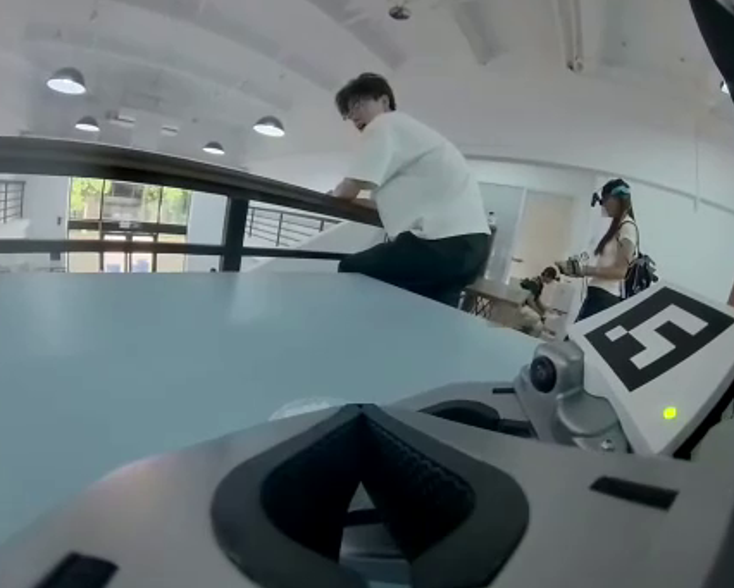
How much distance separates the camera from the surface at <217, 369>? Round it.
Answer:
around 0.3 m
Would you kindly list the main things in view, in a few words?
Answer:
People, railing, ceiling lamps, pale blue surface, black-and-white marker, gripper
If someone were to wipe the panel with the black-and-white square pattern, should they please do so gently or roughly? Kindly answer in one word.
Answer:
Gently
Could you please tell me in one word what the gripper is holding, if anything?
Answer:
Nothing
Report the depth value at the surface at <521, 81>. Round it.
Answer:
around 2.4 m
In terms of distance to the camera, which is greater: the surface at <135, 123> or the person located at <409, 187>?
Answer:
the surface at <135, 123>
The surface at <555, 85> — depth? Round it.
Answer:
around 2.2 m
